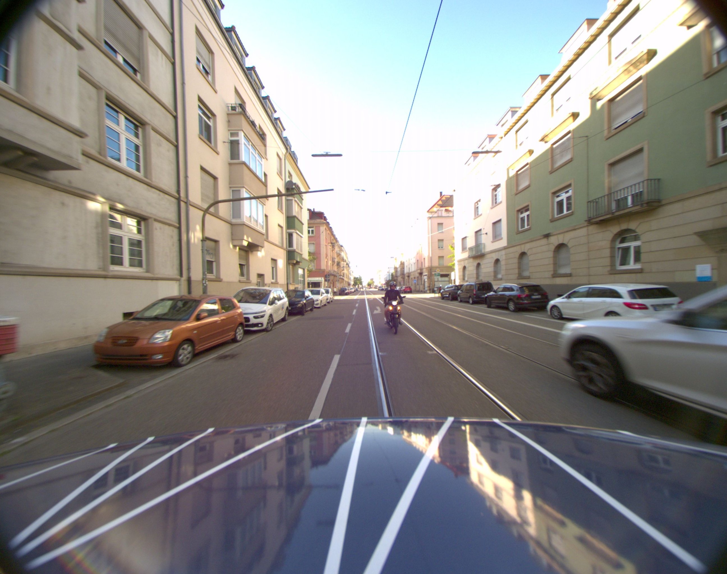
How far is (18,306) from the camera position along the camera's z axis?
559 cm

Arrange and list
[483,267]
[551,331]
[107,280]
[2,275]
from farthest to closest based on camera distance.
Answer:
1. [483,267]
2. [551,331]
3. [107,280]
4. [2,275]

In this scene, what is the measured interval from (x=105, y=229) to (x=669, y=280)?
20.2 m

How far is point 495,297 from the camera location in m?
16.5

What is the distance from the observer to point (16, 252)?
5.56 meters

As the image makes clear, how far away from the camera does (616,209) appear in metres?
12.8

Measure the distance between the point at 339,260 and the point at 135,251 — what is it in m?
65.4

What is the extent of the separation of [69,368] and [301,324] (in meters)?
7.66

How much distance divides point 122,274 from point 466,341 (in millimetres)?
10979

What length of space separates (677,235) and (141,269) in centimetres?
2016

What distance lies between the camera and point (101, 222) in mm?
7302

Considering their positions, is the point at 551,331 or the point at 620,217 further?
the point at 620,217

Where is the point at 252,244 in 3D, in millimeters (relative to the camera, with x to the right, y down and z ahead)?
(-6865, -2780, 15559)

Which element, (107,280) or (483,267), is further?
(483,267)

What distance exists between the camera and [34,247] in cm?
586

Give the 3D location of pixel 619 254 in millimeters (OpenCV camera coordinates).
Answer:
(12865, -1801, 12920)

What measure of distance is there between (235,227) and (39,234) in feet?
28.8

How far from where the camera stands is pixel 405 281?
77.4 m

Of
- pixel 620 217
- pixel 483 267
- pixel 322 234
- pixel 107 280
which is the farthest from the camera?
pixel 322 234

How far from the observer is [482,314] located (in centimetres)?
1467

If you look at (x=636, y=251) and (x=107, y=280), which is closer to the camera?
(x=107, y=280)

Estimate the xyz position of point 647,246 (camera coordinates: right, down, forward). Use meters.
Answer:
(12.37, -1.90, 11.18)

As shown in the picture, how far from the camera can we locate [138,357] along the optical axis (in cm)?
486
